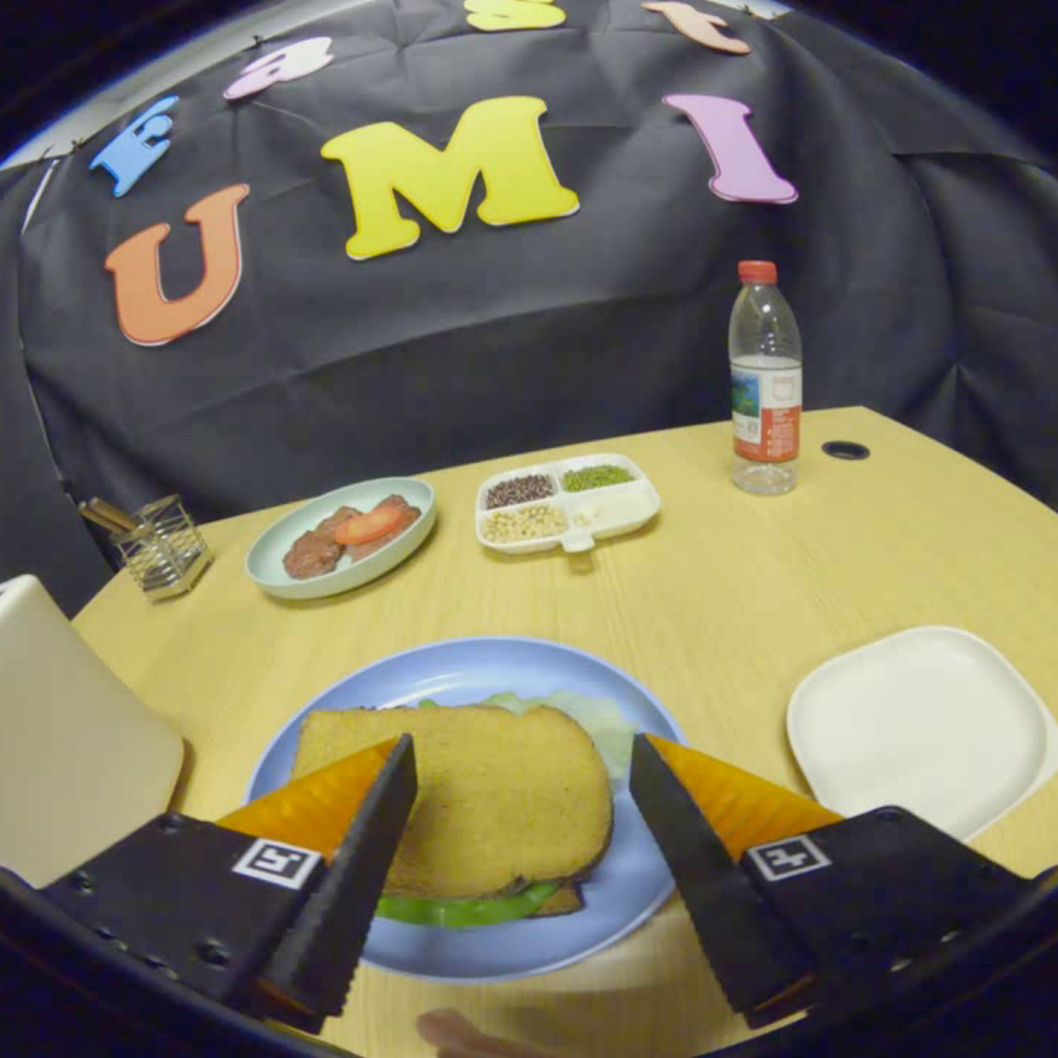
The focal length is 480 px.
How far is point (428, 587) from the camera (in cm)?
37.2
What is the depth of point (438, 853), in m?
0.122
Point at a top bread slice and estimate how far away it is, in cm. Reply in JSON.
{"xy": [512, 813], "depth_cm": 13.8}
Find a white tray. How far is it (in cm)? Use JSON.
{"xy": [597, 523], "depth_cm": 38.7}
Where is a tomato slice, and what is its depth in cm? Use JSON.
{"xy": [375, 523], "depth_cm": 44.1}
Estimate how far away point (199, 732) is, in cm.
23.8
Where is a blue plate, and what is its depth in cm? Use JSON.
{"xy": [459, 670], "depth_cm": 24.9}
